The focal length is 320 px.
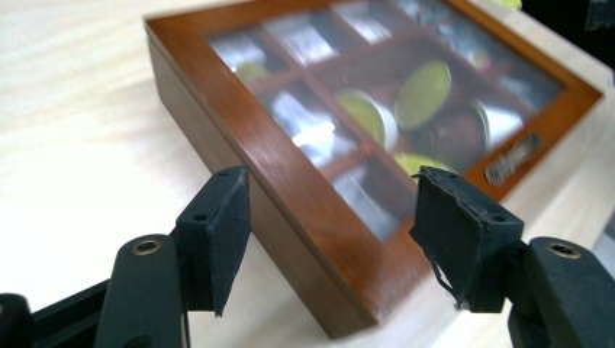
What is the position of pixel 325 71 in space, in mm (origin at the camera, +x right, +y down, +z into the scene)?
(11, -65, 198)

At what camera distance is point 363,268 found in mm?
122

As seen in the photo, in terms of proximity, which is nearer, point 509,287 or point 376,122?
point 509,287

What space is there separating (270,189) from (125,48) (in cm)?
19.5

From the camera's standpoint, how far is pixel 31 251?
0.15m

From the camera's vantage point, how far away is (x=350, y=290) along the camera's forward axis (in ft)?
0.39

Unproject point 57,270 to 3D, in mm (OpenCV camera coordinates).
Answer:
(-121, 47, 151)

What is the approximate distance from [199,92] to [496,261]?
0.14m

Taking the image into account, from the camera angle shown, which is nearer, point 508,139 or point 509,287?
point 509,287

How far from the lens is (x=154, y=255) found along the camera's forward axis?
0.212ft

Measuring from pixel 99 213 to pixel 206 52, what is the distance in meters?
0.10

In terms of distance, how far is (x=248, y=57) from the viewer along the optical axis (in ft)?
0.62

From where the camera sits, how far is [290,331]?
0.16 m

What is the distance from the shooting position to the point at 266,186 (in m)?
0.14

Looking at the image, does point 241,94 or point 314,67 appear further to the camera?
point 314,67

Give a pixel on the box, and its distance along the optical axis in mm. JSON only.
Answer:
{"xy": [290, 180], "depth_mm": 138}

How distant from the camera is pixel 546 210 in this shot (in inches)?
9.66

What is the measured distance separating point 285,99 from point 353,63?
6.4cm
